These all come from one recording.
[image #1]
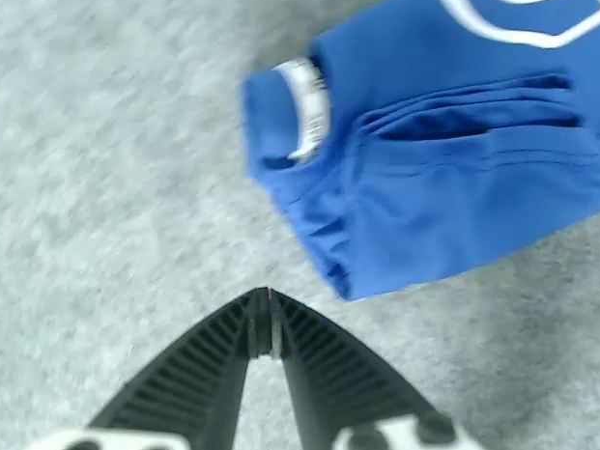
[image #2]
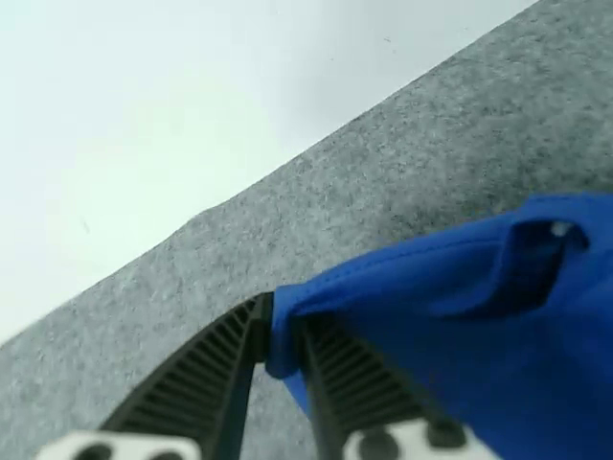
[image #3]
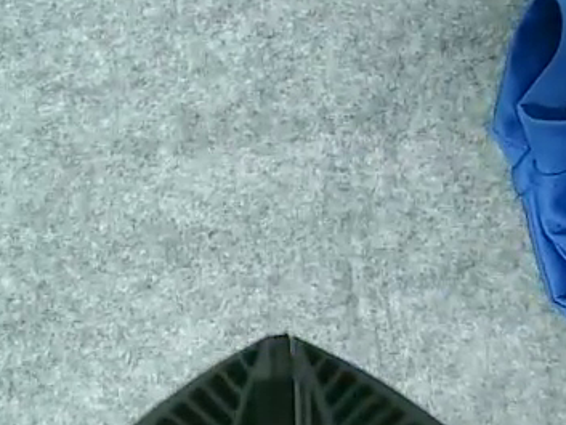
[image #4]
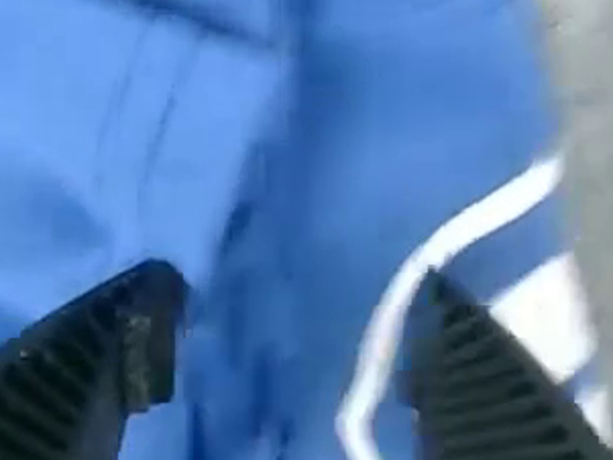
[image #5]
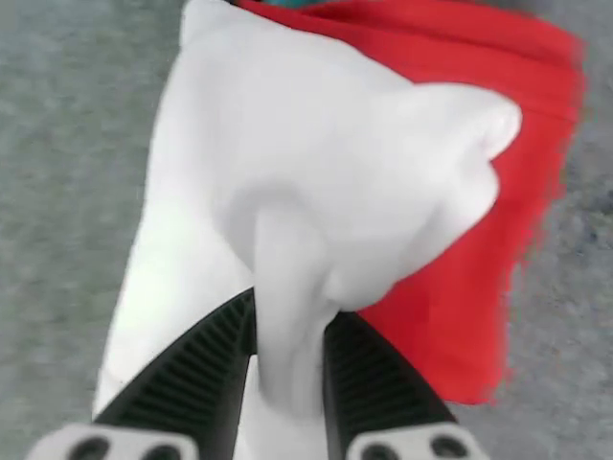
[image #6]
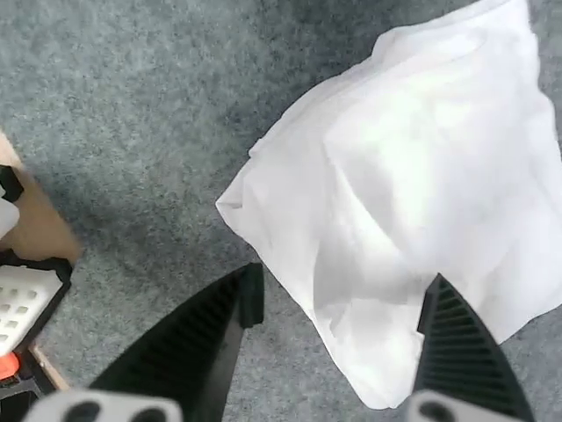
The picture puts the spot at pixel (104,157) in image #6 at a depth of 19.4 cm.
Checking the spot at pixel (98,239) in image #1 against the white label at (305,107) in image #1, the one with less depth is the white label at (305,107) in image #1.
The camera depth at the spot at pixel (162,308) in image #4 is 12.4 cm.
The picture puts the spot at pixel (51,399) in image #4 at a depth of 10.2 cm.
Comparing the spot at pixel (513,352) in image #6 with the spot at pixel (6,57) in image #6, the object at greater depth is the spot at pixel (513,352) in image #6.
